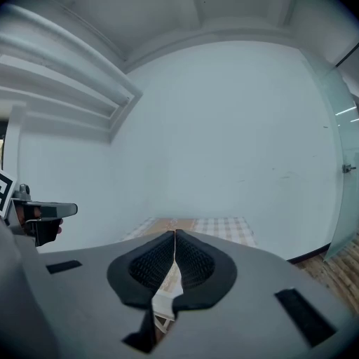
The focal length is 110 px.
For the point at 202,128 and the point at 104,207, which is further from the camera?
the point at 104,207

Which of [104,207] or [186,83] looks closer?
[186,83]

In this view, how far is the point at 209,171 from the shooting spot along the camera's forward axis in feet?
2.635

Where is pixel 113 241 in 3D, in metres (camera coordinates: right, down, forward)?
(-0.711, 0.682, 0.950)

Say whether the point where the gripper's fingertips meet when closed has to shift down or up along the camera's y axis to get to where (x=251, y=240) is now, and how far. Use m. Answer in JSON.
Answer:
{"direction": "down", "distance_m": 0.253}

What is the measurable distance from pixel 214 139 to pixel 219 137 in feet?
0.144

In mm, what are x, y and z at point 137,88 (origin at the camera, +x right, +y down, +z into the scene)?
(-415, -925, 826)

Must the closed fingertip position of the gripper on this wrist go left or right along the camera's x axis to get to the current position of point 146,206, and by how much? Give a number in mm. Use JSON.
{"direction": "left", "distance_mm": 313}

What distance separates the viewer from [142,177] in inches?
38.45

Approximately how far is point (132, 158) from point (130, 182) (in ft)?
0.803

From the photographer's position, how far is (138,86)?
89.7 cm

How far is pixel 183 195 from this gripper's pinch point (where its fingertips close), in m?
0.774

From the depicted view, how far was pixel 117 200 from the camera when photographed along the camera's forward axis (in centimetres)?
109.2

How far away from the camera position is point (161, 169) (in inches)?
35.94

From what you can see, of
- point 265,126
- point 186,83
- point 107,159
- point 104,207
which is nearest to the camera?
point 265,126

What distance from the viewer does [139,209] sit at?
40.10 inches

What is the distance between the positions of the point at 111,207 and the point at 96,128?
2.887 feet

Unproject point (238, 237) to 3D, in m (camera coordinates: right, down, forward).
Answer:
(0.314, 0.305, 0.482)

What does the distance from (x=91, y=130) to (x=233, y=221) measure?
5.003 ft

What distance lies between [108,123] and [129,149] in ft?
1.711

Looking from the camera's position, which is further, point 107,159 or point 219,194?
point 107,159

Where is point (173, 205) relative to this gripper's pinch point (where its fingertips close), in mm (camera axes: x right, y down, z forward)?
(-41, 177, 797)

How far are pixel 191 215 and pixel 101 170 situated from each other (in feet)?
3.283

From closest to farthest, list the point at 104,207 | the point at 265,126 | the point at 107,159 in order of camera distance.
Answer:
1. the point at 265,126
2. the point at 104,207
3. the point at 107,159

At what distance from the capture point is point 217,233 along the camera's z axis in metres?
0.563

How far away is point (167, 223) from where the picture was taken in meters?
0.771

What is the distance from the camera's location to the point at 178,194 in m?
0.883
